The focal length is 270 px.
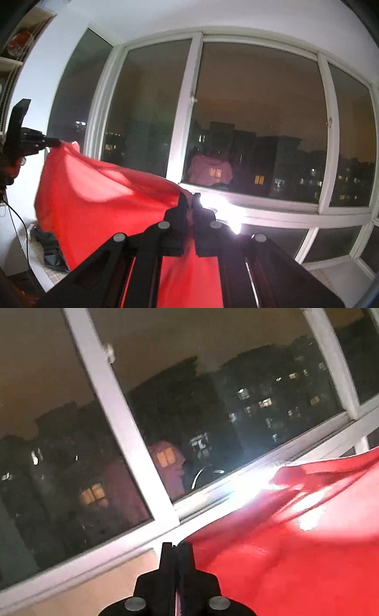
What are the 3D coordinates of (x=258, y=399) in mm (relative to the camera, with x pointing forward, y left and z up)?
(708, -190, 174)

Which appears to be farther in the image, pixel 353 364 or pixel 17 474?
pixel 353 364

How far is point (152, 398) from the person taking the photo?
60.5 centimetres

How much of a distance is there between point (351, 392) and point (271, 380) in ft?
1.113

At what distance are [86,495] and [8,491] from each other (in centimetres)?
18.1

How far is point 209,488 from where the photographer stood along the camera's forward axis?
66.3cm

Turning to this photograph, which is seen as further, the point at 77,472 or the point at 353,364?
the point at 353,364

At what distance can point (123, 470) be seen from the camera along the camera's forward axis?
55.7 centimetres

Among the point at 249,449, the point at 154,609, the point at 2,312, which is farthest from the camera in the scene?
the point at 249,449

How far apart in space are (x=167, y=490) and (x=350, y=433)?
0.662 metres

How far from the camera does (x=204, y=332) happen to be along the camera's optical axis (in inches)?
25.10

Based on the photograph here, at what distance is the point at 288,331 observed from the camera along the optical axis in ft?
2.401

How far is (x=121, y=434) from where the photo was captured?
0.540 meters

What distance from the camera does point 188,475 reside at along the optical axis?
0.658m

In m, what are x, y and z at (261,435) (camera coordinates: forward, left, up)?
(0.721, -0.200, 0.076)

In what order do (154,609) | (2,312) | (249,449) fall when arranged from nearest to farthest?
1. (154,609)
2. (2,312)
3. (249,449)

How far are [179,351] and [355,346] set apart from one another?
2.280 feet

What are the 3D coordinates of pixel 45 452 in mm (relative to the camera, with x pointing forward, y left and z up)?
(499, 298, 24)

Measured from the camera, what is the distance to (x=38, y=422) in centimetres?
48.8

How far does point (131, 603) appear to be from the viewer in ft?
0.239

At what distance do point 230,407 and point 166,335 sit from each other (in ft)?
0.816

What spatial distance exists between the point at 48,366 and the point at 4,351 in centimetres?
11.9

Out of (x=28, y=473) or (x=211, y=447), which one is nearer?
(x=28, y=473)
